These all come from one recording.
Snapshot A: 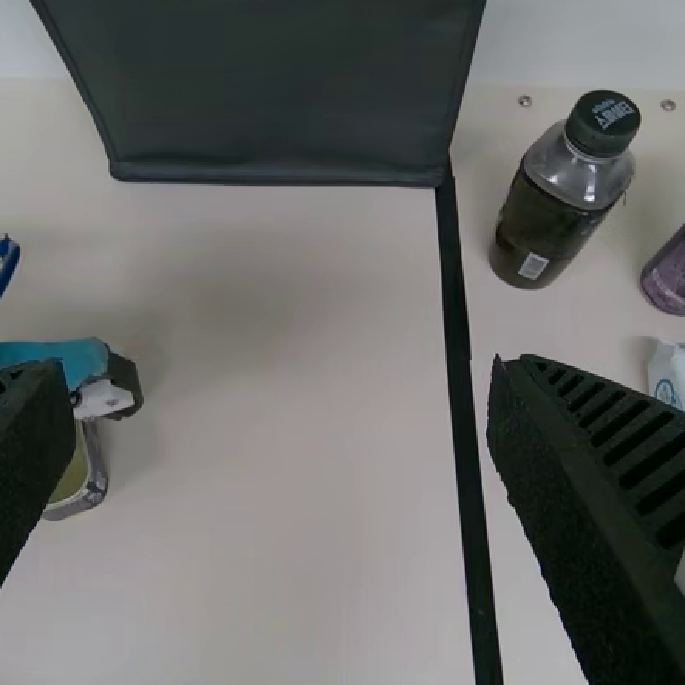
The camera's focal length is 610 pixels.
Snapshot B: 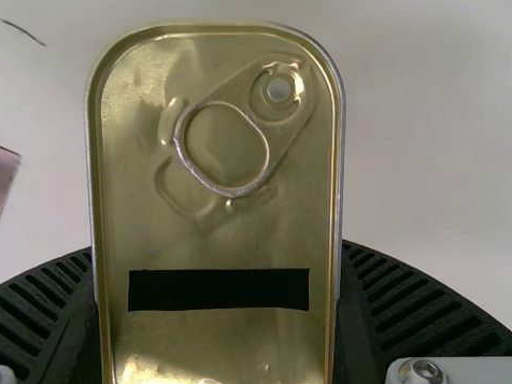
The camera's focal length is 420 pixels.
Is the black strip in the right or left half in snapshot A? right
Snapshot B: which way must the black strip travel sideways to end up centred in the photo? right
